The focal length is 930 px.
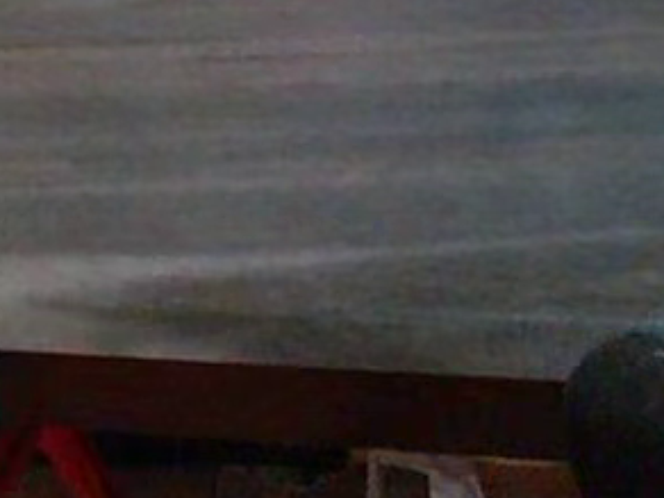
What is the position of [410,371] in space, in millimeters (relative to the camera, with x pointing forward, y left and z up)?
(168, -14, -22)

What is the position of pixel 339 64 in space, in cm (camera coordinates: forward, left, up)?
(23.1, -0.1, 4.4)

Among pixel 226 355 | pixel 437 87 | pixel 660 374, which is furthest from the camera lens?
pixel 437 87

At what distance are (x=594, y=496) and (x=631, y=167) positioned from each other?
11.7 cm

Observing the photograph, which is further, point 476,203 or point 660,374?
point 476,203

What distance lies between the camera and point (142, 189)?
0.636 ft

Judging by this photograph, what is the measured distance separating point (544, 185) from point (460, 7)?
0.248 ft

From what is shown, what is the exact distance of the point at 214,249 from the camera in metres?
0.181

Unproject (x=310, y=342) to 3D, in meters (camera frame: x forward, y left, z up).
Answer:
(0.170, 0.004, -0.017)

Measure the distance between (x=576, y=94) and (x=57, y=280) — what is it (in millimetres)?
125

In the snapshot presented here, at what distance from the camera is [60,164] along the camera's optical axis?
7.89 inches

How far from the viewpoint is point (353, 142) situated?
0.207 metres

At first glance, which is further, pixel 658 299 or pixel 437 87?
pixel 437 87

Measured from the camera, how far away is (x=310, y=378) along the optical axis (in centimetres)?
16.9

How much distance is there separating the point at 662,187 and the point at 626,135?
0.019 m

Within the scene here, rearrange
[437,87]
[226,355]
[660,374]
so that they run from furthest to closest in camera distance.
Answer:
[437,87] → [226,355] → [660,374]

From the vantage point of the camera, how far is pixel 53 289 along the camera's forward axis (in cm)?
17.4

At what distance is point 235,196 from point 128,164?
0.027 meters

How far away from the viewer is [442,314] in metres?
0.169

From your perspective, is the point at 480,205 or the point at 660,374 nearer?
the point at 660,374

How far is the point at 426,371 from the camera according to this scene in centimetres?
16.7

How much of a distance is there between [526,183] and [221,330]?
71mm

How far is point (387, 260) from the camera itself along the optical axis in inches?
7.03
